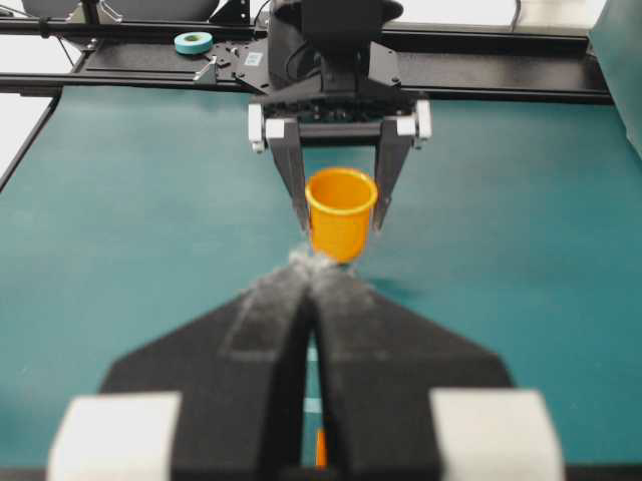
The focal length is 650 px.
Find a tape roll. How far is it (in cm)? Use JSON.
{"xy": [193, 42], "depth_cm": 90.2}
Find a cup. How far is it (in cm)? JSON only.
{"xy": [341, 212], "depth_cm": 47.1}
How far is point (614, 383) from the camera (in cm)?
46.0
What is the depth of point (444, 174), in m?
0.675
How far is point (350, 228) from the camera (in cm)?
48.5
